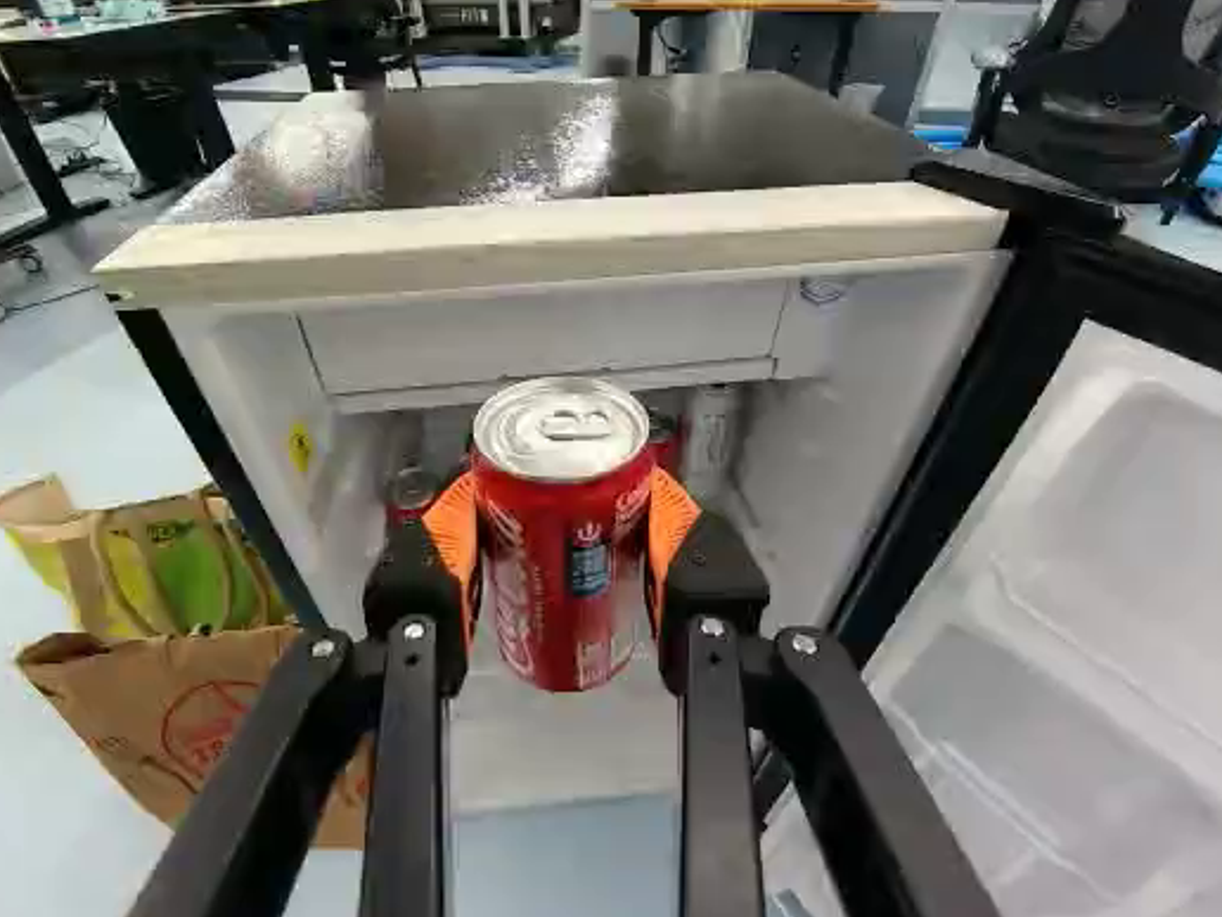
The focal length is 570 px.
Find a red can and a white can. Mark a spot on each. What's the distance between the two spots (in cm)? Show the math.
Red can: at (564, 460), depth ~ 16.5 cm
White can: at (711, 418), depth ~ 57.8 cm
Difference in the image plane ~ 15.3 cm
Depth difference = 57.8 - 16.5 = 41.3 cm
Straight-line distance = sqrt(difference in the image plane**2 + depth difference**2) = sqrt(15.3**2 + 41.3**2) = 44.0 cm
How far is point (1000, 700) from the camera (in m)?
0.302
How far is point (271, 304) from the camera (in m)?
0.268
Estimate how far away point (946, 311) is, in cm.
31.2
